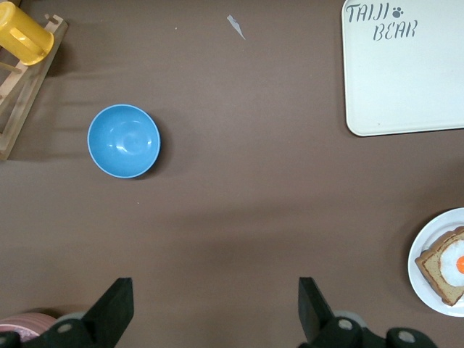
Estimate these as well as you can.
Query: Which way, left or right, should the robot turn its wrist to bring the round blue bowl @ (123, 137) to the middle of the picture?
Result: left
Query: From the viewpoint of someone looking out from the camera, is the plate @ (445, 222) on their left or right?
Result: right
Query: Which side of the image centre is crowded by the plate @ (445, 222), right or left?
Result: right
